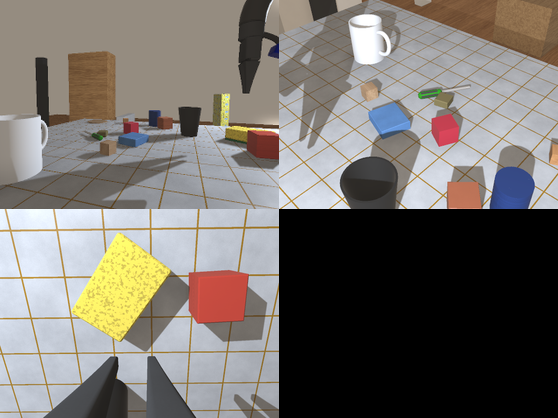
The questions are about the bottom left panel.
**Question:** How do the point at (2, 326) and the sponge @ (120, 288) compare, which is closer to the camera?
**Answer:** the sponge @ (120, 288)

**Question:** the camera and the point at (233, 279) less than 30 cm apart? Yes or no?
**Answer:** yes

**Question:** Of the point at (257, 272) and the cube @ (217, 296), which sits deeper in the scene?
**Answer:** the point at (257, 272)

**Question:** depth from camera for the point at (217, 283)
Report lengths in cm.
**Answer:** 17.7 cm

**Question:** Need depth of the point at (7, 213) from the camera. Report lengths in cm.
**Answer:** 21.7 cm

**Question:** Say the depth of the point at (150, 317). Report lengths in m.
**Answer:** 0.246 m

